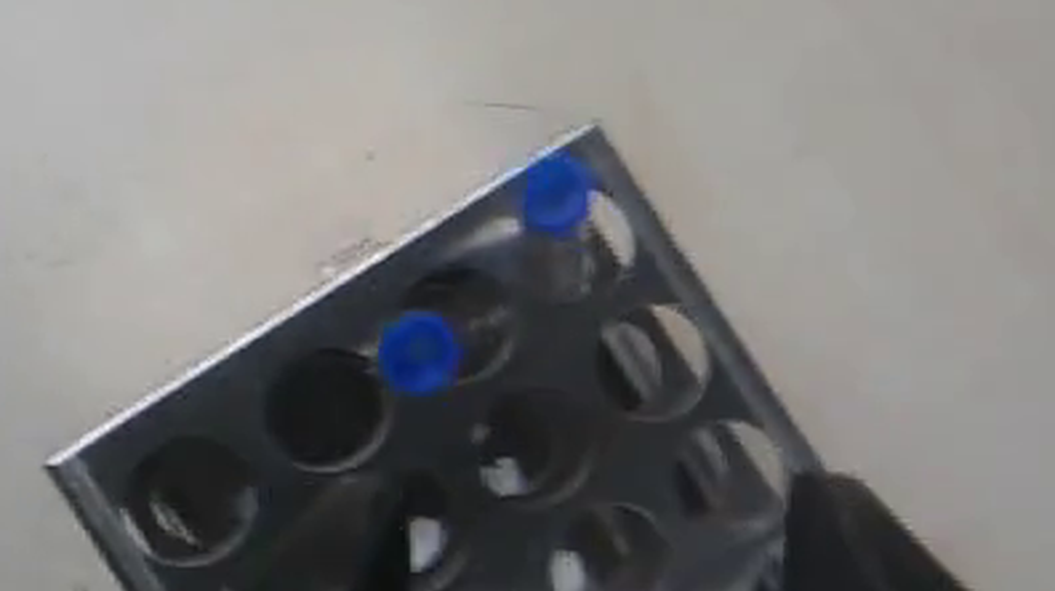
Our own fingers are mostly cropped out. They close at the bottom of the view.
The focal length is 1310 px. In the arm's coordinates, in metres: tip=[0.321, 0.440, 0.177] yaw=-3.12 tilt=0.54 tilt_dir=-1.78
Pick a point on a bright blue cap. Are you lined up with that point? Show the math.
Bright blue cap: pixel (419, 352)
Spot straight below the gripper: (506, 506)
Offset right in the image ~ -0.016 m
Offset up in the image ~ 0.023 m
Image right, in the arm's axes = (cos(yaw), sin(yaw)) = (cos(-3.12), sin(-3.12)) = (-1.000, -0.022)
Image up, in the arm's axes = (-sin(yaw), cos(yaw)) = (0.022, -1.000)
Move = offset right * image right + offset up * image up = -0.016 * (-1.000, -0.022) + 0.023 * (0.022, -1.000) = (0.017, -0.023) m
Goal = tip + move = (0.321, 0.440) + (0.017, -0.023) = (0.338, 0.417) m
Distance to move = sqrt(0.017**2 + (-0.023)**2) = 0.029 m
Lined up (within 0.02 m)? 0.029 >= 0.02, so no
